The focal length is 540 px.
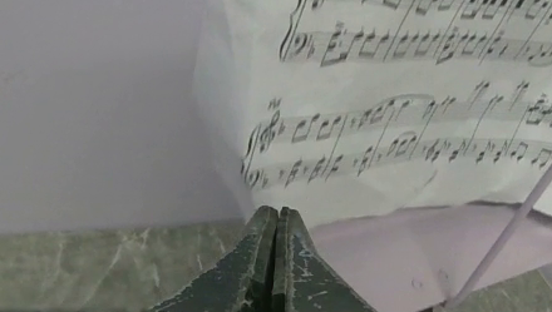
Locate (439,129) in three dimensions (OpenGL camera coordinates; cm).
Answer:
(5.5, 0.9, -17.9)

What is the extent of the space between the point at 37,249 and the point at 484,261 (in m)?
0.568

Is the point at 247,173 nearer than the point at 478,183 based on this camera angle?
Yes

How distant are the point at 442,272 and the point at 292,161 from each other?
8.8cm

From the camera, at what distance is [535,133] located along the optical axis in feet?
0.640

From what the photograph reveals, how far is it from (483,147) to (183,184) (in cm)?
53.8

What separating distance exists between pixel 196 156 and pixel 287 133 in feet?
1.729

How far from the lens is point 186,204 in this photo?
71.9 cm

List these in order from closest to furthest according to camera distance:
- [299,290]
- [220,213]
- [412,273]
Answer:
[299,290] → [412,273] → [220,213]

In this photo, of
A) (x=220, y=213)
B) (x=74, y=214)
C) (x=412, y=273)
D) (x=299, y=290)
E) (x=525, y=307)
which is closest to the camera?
(x=299, y=290)

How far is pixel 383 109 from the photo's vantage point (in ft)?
0.531

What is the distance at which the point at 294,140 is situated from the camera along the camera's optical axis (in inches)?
5.99

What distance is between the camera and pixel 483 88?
6.83 inches

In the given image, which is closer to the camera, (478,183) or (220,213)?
(478,183)

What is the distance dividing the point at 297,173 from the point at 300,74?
0.106 ft

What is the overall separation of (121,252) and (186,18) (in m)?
0.306

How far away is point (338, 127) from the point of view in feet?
0.516

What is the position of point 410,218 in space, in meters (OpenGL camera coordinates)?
(0.052, -0.024, -0.207)

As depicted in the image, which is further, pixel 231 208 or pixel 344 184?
pixel 231 208

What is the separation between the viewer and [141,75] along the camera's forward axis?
564mm

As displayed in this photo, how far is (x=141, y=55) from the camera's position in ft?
1.797

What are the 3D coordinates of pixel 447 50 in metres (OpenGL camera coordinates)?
(0.051, 0.031, -0.157)

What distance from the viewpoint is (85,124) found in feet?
1.909
